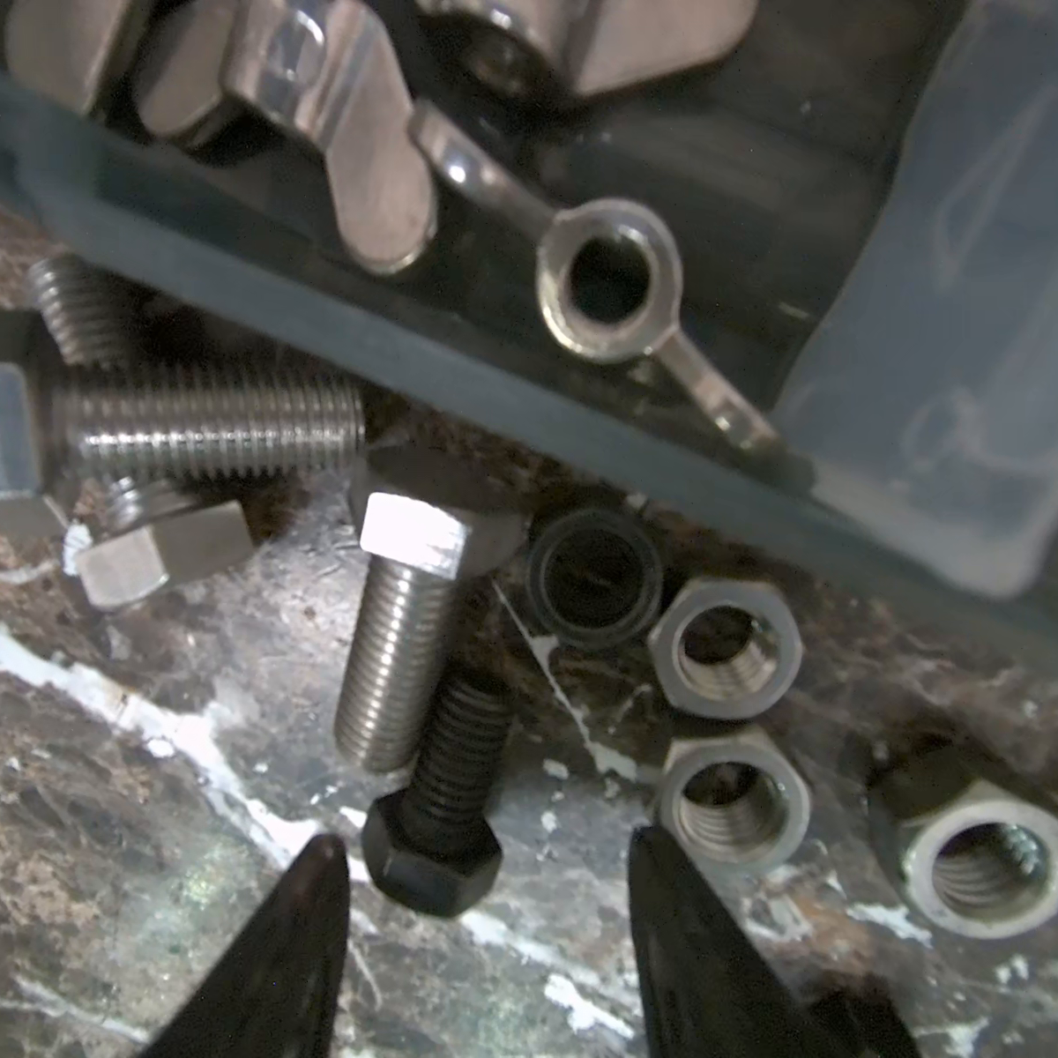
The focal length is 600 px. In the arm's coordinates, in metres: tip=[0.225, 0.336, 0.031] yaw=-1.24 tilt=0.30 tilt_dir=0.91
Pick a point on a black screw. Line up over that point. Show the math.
Black screw: at (449, 795)
Going straight down, the gripper lands at: (488, 845)
Error right in the image ≈ -0.006 m
Error up in the image ≈ 0.007 m
Image right, in the arm's axes = (cos(yaw), sin(yaw)) = (cos(-1.24), sin(-1.24)) = (0.325, -0.946)
Image up, in the arm's axes = (-sin(yaw), cos(yaw)) = (0.946, 0.325)
Move = error right × image right + error up × image up = -0.006 × (0.325, -0.946) + 0.007 × (0.946, 0.325) = (0.005, 0.008) m
New position = tip + move = (0.225, 0.336) + (0.005, 0.008) = (0.230, 0.344) m
Length of the move = √(0.005² + 0.008²) = 0.009 m
Already lined up (within 0.02 m)? 0.009 < 0.02, so yes
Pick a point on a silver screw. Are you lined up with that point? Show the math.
Silver screw: at (405, 641)
Going straight down, the gripper lands at: (488, 845)
Error right in the image ≈ -0.013 m
Error up in the image ≈ 0.034 m
Image right, in the arm's axes = (cos(yaw), sin(yaw)) = (cos(-1.24), sin(-1.24)) = (0.325, -0.946)
Image up, in the arm's axes = (-sin(yaw), cos(yaw)) = (0.946, 0.325)
Move = error right × image right + error up × image up = -0.013 × (0.325, -0.946) + 0.034 × (0.946, 0.325) = (0.028, 0.023) m
New position = tip + move = (0.225, 0.336) + (0.028, 0.023) = (0.253, 0.359) m
Length of the move = √(0.028² + 0.023²) = 0.036 m
Lined up (within 0.02 m)? 0.036 ≥ 0.02, so no
